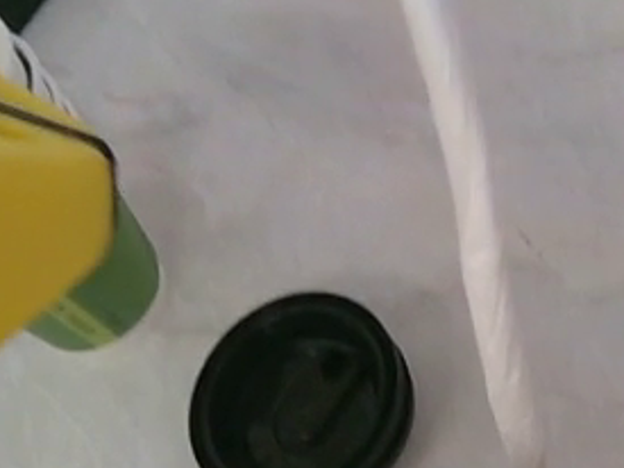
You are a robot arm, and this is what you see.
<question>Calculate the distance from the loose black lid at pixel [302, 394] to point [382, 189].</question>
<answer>I get 11.5 cm.</answer>
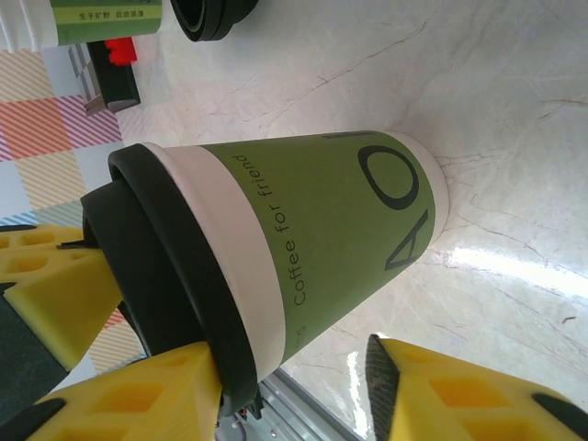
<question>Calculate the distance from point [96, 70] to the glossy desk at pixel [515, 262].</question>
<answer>I get 47.9 cm.</answer>
